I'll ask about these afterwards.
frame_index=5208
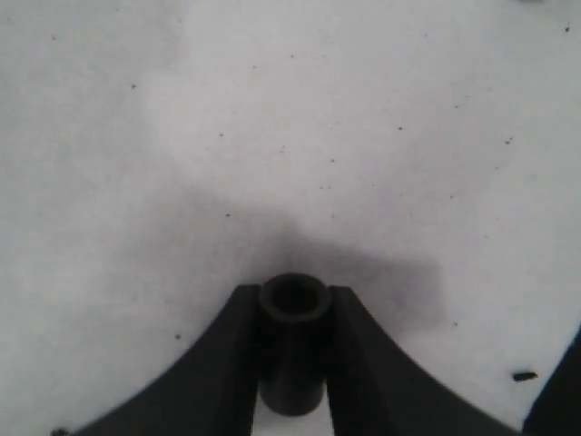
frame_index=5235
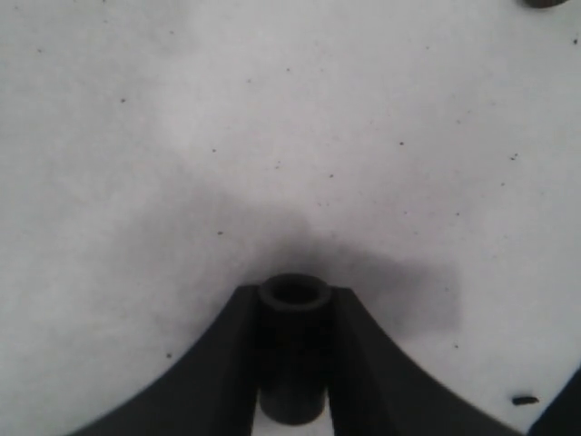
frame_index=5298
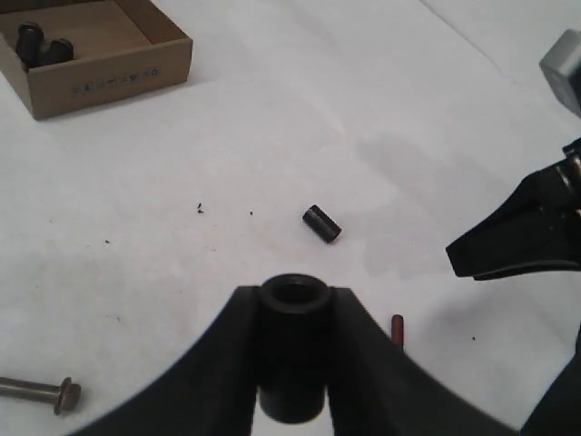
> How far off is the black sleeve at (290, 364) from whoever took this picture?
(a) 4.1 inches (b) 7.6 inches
a
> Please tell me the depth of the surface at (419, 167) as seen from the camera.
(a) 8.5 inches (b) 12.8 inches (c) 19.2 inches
c
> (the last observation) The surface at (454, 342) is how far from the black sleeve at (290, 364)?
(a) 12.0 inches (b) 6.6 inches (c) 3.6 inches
a
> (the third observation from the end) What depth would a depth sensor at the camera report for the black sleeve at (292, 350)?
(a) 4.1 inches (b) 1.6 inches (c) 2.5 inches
a
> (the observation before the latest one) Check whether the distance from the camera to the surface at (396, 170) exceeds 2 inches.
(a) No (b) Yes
b
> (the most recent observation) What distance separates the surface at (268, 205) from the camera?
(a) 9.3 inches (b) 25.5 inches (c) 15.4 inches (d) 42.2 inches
c
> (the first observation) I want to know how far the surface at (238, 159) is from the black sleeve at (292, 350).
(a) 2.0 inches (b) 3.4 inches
a
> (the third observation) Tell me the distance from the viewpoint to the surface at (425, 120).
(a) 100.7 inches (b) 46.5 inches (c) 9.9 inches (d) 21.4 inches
d
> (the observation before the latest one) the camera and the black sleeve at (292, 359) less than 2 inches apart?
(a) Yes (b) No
b
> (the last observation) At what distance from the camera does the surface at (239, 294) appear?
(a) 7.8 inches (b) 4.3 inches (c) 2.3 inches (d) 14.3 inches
b
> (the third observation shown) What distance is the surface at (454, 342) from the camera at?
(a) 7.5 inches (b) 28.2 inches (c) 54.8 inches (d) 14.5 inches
d
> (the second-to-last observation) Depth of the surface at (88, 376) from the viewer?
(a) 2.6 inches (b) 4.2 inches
b
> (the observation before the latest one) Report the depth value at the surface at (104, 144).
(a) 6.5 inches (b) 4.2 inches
b
